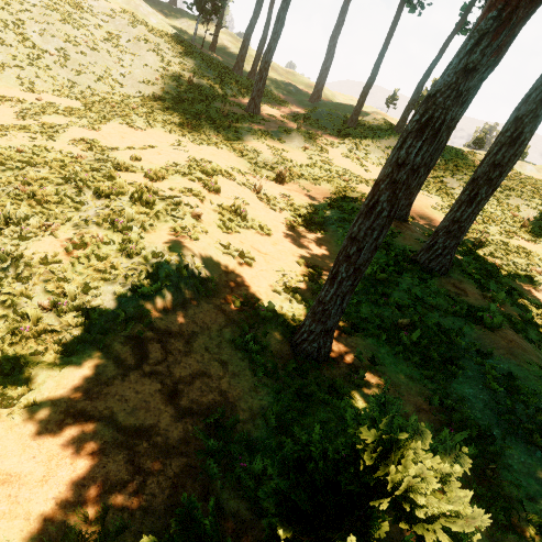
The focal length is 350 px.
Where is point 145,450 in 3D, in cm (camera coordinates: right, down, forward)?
(-177, 252, 481)

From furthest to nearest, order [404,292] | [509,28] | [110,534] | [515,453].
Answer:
1. [404,292]
2. [515,453]
3. [509,28]
4. [110,534]

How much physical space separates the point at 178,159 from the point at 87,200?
519 centimetres

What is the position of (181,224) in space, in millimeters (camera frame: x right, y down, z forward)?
(-2501, -1287, 9623)

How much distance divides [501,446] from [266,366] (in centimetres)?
436

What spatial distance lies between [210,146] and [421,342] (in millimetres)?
14025

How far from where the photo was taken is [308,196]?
648 inches

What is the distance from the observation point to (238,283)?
9019 millimetres

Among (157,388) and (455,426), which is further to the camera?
(455,426)

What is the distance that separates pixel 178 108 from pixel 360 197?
13.0 metres

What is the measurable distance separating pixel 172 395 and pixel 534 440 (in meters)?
6.34

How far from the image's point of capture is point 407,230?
47.9 feet

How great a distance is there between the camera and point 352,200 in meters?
16.0

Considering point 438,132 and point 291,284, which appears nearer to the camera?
point 438,132

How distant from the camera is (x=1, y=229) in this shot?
328 inches

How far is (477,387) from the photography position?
7.64 meters

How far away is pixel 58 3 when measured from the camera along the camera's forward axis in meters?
24.8

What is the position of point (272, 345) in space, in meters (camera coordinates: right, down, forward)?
(0.00, 1.58, 7.45)

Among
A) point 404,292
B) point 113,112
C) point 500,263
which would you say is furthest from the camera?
point 113,112

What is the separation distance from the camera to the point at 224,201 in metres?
12.2

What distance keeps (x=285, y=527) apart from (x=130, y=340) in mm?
4908

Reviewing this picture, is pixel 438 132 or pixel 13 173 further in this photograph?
pixel 13 173

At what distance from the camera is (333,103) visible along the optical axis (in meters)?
38.2
